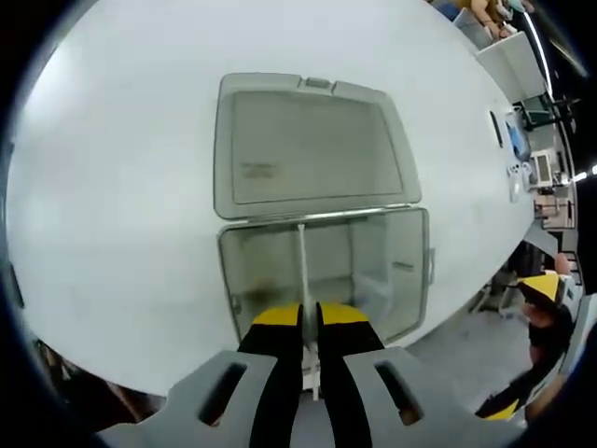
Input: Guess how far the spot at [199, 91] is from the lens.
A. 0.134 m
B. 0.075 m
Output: A.
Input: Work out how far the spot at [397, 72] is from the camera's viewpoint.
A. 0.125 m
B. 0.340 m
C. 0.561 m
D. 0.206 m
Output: D.
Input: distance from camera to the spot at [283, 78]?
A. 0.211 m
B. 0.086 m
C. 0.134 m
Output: C.
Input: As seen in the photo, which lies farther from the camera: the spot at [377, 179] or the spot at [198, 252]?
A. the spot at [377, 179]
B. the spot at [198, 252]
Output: A.
